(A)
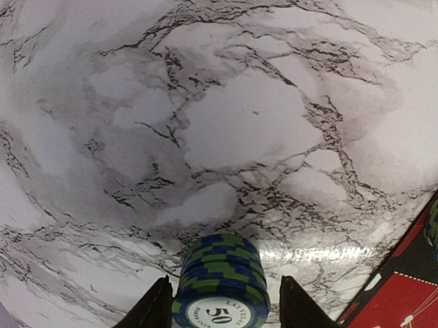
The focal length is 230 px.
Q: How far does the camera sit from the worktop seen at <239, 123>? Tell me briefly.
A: Looks like 9.2 centimeters.
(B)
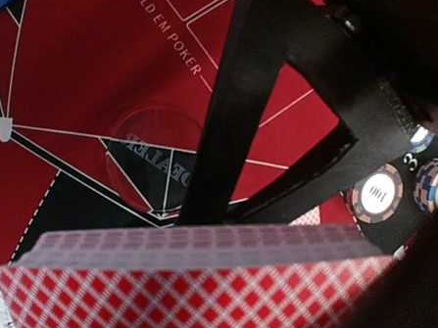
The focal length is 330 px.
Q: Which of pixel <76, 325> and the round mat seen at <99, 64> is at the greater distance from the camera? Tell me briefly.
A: The more distant is the round mat seen at <99, 64>.
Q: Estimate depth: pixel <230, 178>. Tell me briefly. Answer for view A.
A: That's 10.0 centimeters.
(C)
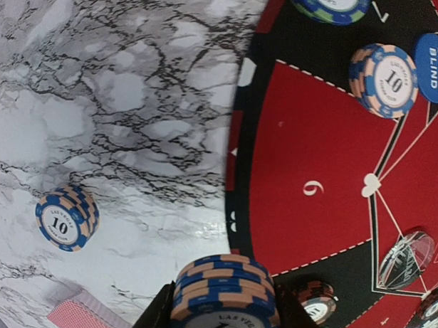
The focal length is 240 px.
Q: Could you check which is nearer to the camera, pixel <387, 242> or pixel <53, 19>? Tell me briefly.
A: That would be pixel <53, 19>.
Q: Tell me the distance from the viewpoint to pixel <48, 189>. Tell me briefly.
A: It's roughly 13.7 centimeters from the lens.
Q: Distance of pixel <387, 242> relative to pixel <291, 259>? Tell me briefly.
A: Estimated: 8.4 centimeters.
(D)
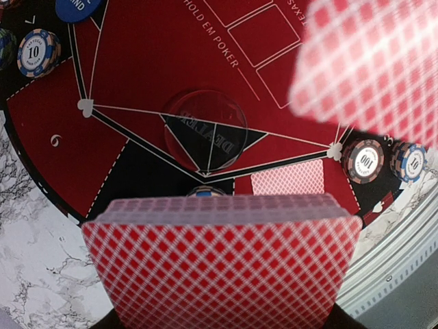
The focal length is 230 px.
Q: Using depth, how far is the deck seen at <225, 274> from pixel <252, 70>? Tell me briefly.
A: It comes to 14.9 centimeters.
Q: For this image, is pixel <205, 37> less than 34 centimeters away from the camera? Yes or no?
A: Yes
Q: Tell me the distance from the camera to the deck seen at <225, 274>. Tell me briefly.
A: 4.6 centimeters or so.
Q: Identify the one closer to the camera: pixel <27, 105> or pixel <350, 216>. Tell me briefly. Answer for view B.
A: Pixel <27, 105> is the nearer one.
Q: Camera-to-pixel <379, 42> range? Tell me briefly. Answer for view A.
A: 7.9 centimeters or so.
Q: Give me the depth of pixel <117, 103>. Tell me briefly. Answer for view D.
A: About 16.0 centimeters.
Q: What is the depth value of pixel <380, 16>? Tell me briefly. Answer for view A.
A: Around 7.5 centimeters.
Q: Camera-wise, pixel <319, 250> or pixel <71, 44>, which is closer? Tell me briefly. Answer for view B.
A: Pixel <319, 250>, I think.
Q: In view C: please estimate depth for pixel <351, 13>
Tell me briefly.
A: Maybe 8.7 centimeters.
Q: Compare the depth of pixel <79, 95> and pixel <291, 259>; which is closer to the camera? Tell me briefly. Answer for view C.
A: Should be pixel <79, 95>.
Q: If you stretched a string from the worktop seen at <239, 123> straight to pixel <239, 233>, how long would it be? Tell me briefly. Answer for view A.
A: Around 5.2 centimeters, point to point.
